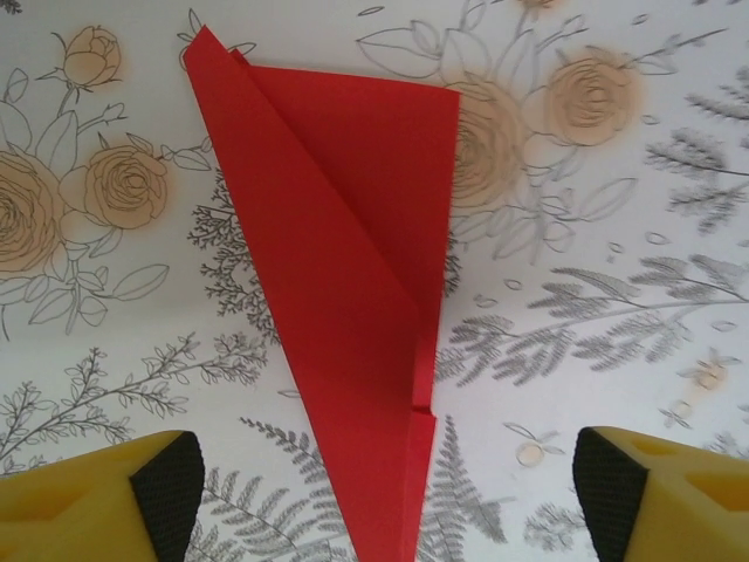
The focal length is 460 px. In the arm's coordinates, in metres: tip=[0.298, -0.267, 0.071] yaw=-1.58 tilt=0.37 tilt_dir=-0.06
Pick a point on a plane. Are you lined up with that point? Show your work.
Plane: at (351, 293)
Going straight down, the gripper lands at: (383, 382)
Error right in the picture ~ -0.009 m
Error up in the picture ~ 0.027 m
Picture right, in the arm's axes = (cos(yaw), sin(yaw)) = (cos(-1.58), sin(-1.58)) = (-0.009, -1.000)
Picture up, in the arm's axes = (-sin(yaw), cos(yaw)) = (1.000, -0.009)
Move = error right * picture right + error up * picture up = -0.009 * (-0.009, -1.000) + 0.027 * (1.000, -0.009) = (0.027, 0.009) m
Target = tip + move = (0.298, -0.267) + (0.027, 0.009) = (0.325, -0.258) m
Distance to move = sqrt(0.027**2 + 0.009**2) = 0.028 m
Lined up (within 0.02 m)? 0.028 >= 0.02, so no
